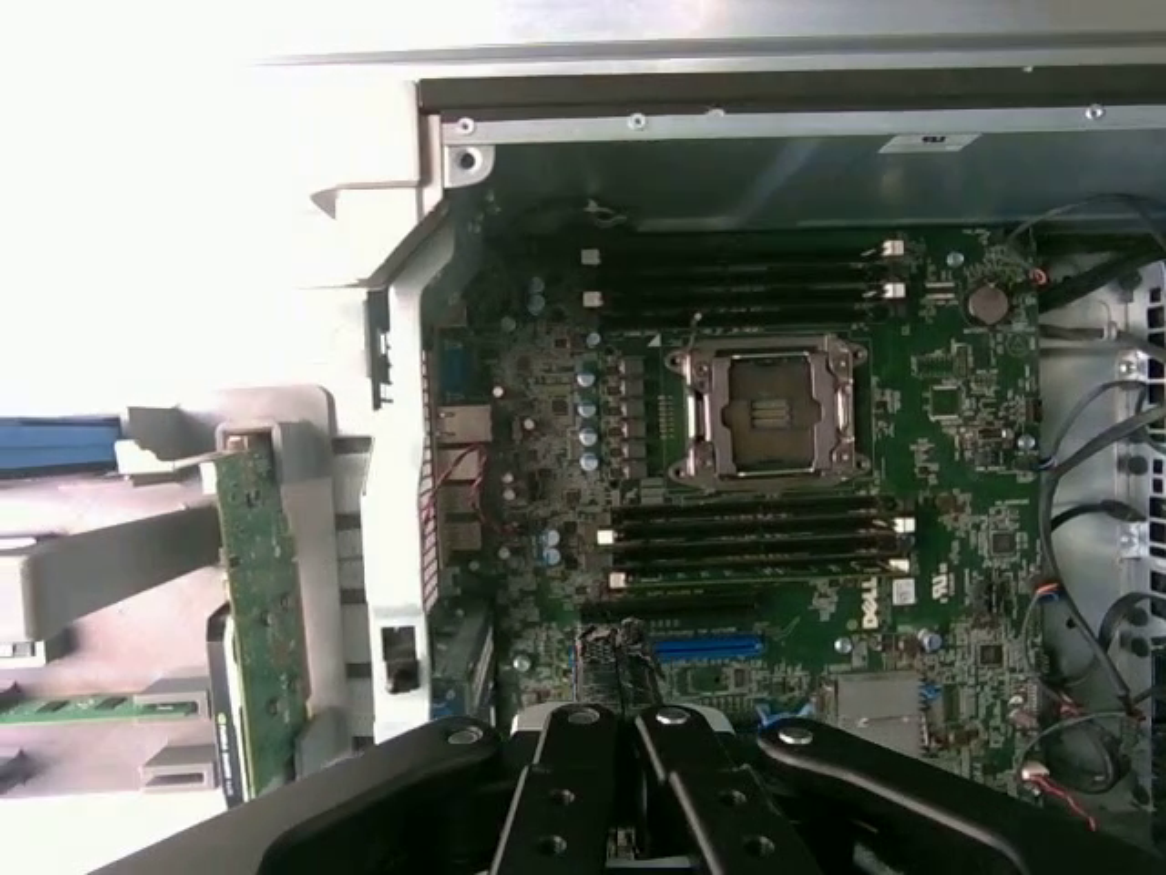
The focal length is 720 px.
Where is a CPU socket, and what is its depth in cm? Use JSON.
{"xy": [771, 400], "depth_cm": 35.9}
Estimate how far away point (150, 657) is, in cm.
36.9
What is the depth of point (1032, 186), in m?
0.30
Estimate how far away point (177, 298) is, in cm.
37.0
